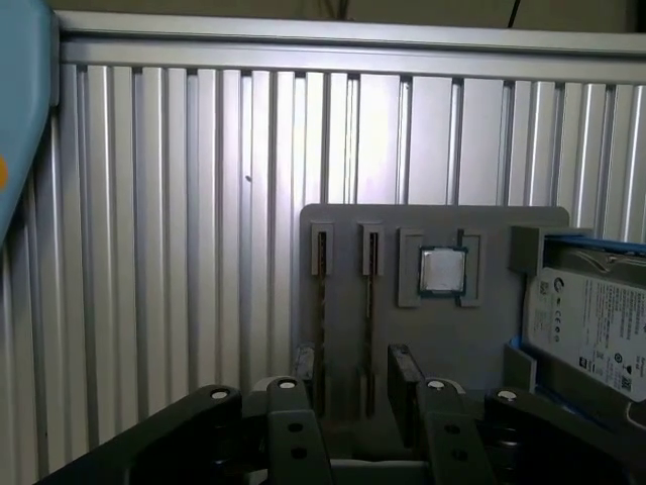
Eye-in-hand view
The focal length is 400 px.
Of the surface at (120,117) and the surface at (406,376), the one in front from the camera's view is the surface at (406,376).
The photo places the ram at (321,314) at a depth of 30.4 cm.
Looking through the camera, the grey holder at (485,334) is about 30.9 cm away.
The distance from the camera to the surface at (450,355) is 31.0 cm.
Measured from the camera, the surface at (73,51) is 28.8 cm away.
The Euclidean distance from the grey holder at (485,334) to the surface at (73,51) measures 37.4 cm.
